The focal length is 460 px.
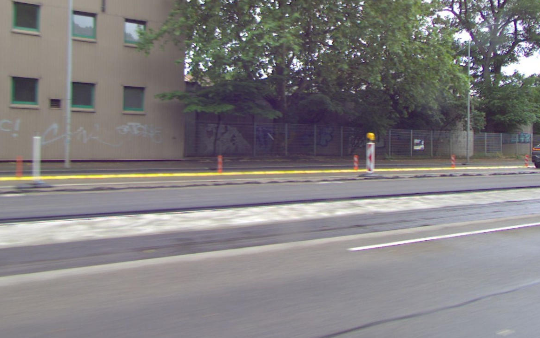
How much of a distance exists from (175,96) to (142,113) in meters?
2.25

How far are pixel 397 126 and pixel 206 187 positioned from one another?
36.1 meters

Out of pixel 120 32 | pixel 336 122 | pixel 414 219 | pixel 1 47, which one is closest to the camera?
pixel 414 219

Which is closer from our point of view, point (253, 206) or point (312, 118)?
point (253, 206)

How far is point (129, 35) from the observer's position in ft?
94.2

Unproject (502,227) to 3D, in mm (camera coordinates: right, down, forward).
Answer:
(3950, 941, 8001)

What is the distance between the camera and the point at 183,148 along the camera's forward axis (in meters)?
29.7

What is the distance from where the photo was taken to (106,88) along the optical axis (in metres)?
24.9

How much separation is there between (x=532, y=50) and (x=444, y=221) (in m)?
45.4

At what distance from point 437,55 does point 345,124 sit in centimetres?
931

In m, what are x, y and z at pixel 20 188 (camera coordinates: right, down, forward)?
(-5.67, 0.43, 10.25)

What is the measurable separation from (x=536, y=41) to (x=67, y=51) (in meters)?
43.9

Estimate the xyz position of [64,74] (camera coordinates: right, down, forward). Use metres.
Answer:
(-10.95, -4.83, 23.74)

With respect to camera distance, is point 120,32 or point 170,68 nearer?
point 120,32

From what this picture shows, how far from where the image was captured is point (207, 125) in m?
32.5

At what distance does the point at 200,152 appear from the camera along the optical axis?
96.9ft

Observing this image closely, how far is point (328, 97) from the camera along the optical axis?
116 feet

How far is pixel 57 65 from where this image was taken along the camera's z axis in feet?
77.0

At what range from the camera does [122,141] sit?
2557 centimetres

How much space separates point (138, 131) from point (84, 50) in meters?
5.12

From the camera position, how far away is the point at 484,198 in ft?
39.6

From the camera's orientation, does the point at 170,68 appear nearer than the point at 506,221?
No

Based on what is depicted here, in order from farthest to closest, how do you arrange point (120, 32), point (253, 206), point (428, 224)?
point (120, 32) > point (253, 206) > point (428, 224)
